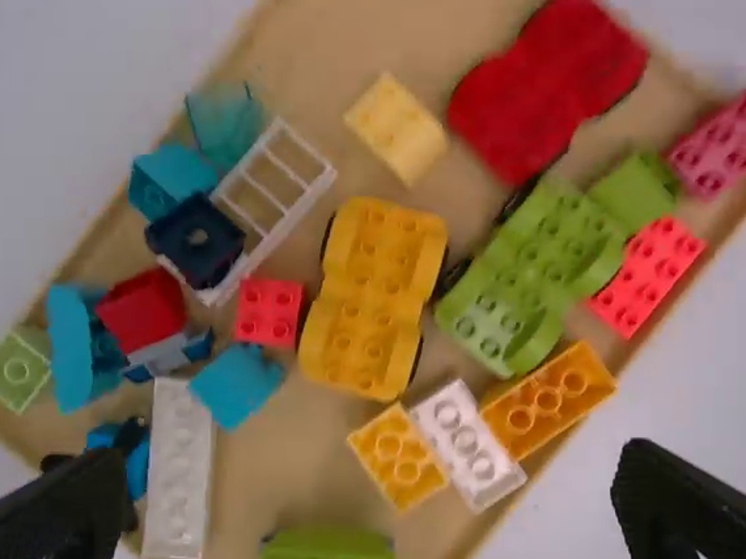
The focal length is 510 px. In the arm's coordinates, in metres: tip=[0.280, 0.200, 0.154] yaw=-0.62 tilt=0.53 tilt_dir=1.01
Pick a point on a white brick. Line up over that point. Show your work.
White brick: at (467, 445)
Where the gripper would land: (383, 378)
Offset right in the picture ~ 0.045 m
Offset up in the picture ~ -0.037 m
Picture right, in the arm's axes = (cos(yaw), sin(yaw)) = (cos(-0.62), sin(-0.62)) = (0.814, -0.581)
Picture up, in the arm's axes = (-sin(yaw), cos(yaw)) = (0.581, 0.814)
Move = offset right * picture right + offset up * picture up = 0.045 * (0.814, -0.581) + (-0.037) * (0.581, 0.814) = (0.015, -0.056) m
New position = tip + move = (0.280, 0.200) + (0.015, -0.056) = (0.295, 0.144) m
Length of the move = sqrt(0.015**2 + (-0.056)**2) = 0.058 m
Lined up before the move (within 0.02 m)? 0.058 >= 0.02, so no
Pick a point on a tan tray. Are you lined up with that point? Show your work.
Tan tray: at (397, 18)
Where the gripper would land: (383, 378)
Offset right in the picture ~ 0.010 m
Offset up in the picture ~ 0.193 m
Picture right, in the arm's axes = (cos(yaw), sin(yaw)) = (cos(-0.62), sin(-0.62)) = (0.814, -0.581)
Picture up, in the arm's axes = (-sin(yaw), cos(yaw)) = (0.581, 0.814)
Move = offset right * picture right + offset up * picture up = 0.010 * (0.814, -0.581) + 0.193 * (0.581, 0.814) = (0.120, 0.151) m
New position = tip + move = (0.280, 0.200) + (0.120, 0.151) = (0.400, 0.351) m
Length of the move = sqrt(0.120**2 + 0.151**2) = 0.193 m
Lined up (within 0.02 m)? 0.193 >= 0.02, so no
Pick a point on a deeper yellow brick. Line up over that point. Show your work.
Deeper yellow brick: at (397, 456)
Where the gripper would land: (383, 378)
Offset right in the picture ~ 0.007 m
Offset up in the picture ~ -0.039 m
Picture right, in the arm's axes = (cos(yaw), sin(yaw)) = (cos(-0.62), sin(-0.62)) = (0.814, -0.581)
Picture up, in the arm's axes = (-sin(yaw), cos(yaw)) = (0.581, 0.814)
Move = offset right * picture right + offset up * picture up = 0.007 * (0.814, -0.581) + (-0.039) * (0.581, 0.814) = (-0.017, -0.036) m
New position = tip + move = (0.280, 0.200) + (-0.017, -0.036) = (0.263, 0.164) m
Length of the move = sqrt((-0.017)**2 + (-0.036)**2) = 0.040 m
Lined up before the move (within 0.02 m)? 0.040 >= 0.02, so no
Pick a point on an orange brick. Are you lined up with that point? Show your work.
Orange brick: at (547, 403)
Where the gripper would land: (383, 378)
Offset right in the picture ~ 0.084 m
Offset up in the picture ~ -0.014 m
Picture right, in the arm's axes = (cos(yaw), sin(yaw)) = (cos(-0.62), sin(-0.62)) = (0.814, -0.581)
Picture up, in the arm's axes = (-sin(yaw), cos(yaw)) = (0.581, 0.814)
Move = offset right * picture right + offset up * picture up = 0.084 * (0.814, -0.581) + (-0.014) * (0.581, 0.814) = (0.060, -0.060) m
New position = tip + move = (0.280, 0.200) + (0.060, -0.060) = (0.340, 0.140) m
Length of the move = sqrt(0.060**2 + (-0.060)**2) = 0.085 m
Lined up (within 0.02 m)? 0.085 >= 0.02, so no
